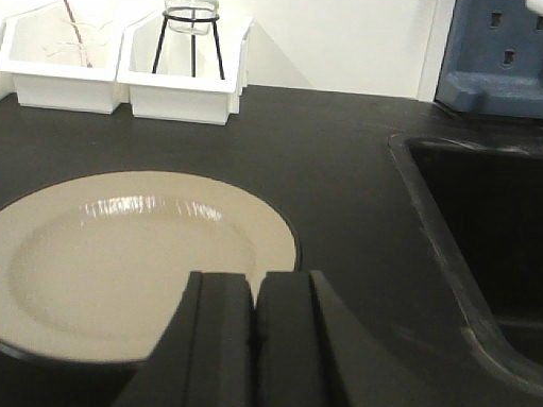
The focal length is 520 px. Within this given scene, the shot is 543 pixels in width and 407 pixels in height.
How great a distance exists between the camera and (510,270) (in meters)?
0.788

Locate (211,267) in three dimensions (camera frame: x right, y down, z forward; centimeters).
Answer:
(-4.2, 4.5, 37.4)

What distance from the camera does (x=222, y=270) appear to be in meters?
0.371

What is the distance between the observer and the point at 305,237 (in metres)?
0.478

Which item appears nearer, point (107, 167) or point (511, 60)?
point (107, 167)

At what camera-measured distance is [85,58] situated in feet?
2.623

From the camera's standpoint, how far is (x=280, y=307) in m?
0.106

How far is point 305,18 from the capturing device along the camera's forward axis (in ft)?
2.764

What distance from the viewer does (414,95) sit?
89.3cm

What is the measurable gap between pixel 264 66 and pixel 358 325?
82.7cm

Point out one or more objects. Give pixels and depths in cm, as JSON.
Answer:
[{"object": "recessed sink", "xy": [513, 252], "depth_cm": 77.4}]

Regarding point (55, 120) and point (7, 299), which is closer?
point (7, 299)

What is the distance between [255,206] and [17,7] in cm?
67.0

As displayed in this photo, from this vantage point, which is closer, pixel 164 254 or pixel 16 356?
pixel 16 356

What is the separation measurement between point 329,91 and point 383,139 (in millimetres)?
216

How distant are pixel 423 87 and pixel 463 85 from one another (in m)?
0.090

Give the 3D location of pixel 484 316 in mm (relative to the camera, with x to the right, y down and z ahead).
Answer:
(156, 83, 401)

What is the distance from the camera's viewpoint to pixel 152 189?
0.439 metres
